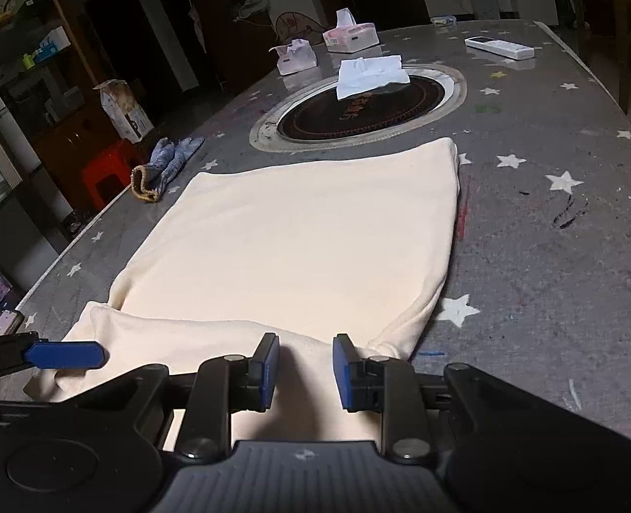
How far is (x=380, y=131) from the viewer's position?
0.383 metres

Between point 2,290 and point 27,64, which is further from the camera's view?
point 27,64

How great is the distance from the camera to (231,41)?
3303 millimetres

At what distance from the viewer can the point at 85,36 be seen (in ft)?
5.972

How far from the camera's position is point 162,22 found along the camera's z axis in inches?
150.56

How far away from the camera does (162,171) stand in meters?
0.467

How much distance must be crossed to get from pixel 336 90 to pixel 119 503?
0.600m

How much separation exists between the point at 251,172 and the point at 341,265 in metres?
0.191

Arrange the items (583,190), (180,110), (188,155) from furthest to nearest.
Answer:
(180,110), (188,155), (583,190)

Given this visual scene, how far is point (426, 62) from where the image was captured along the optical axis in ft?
1.768

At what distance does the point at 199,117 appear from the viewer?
354.5 cm

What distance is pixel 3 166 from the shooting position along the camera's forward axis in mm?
1196

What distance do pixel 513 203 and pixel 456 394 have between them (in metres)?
0.202

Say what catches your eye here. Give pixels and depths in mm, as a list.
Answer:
- remote (499, 47): 470 mm
- round black hob (363, 112): 447 mm
- phone (5, 322): 337 mm
- white tissue (368, 73): 550 mm
- blue glove (165, 158): 483 mm

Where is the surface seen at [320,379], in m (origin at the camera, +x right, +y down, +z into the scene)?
(0.002, 0.051, 0.145)

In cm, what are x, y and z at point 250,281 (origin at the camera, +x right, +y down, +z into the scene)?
(-4.4, 1.7, 24.7)

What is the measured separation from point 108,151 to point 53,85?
2.635 ft
